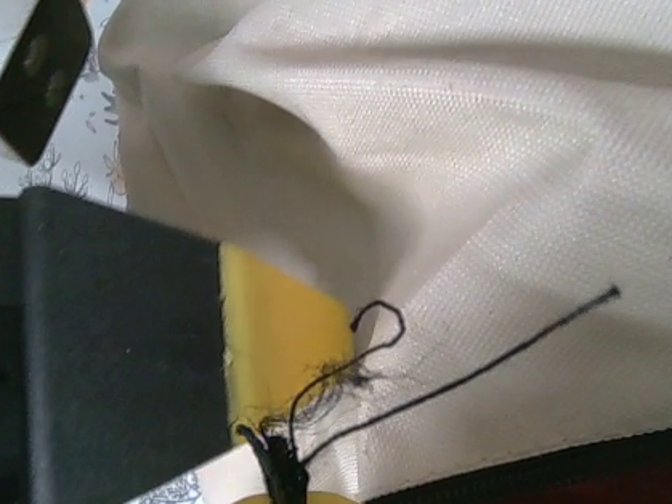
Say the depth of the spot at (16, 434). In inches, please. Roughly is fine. 4in
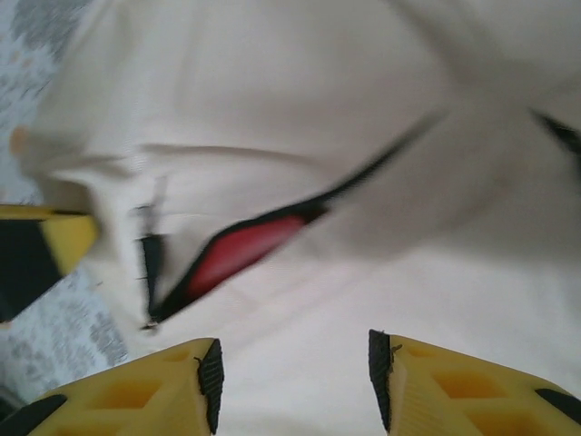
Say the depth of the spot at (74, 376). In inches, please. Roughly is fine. 14in
